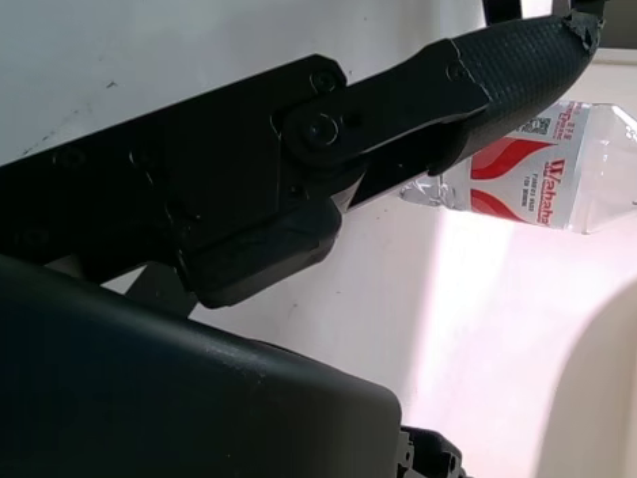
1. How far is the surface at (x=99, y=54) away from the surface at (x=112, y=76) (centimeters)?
roughly 0.6 centimeters
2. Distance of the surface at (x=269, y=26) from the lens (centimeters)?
roughly 19.8 centimeters
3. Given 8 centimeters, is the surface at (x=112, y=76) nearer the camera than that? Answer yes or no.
no
